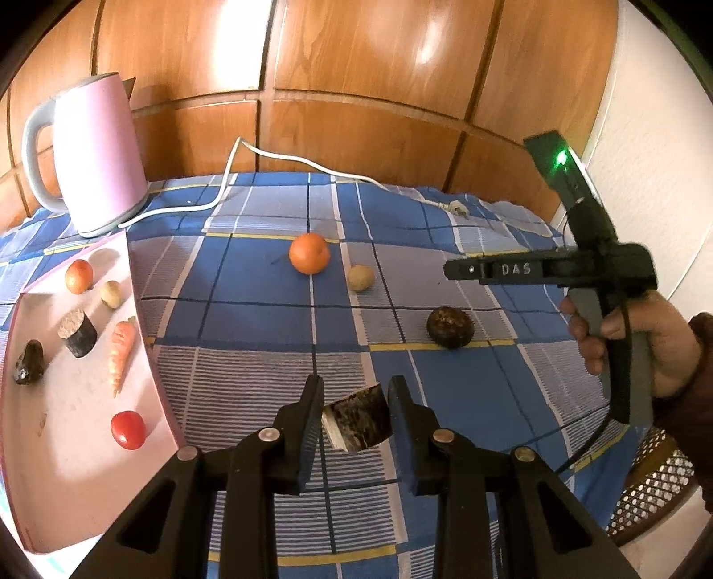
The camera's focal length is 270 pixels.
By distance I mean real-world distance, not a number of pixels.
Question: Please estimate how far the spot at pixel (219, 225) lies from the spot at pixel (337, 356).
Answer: 9 inches or so.

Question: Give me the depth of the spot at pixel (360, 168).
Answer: Estimated at 19 inches.

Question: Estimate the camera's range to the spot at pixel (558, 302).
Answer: Estimated at 13 inches.

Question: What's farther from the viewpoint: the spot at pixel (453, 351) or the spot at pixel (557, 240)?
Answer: The spot at pixel (557, 240), by depth.

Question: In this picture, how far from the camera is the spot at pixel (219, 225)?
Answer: 12 inches, roughly.

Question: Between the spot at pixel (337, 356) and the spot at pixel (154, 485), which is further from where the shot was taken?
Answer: The spot at pixel (337, 356), it's more distant.

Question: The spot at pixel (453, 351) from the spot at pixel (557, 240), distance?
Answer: My estimate is 20 inches.

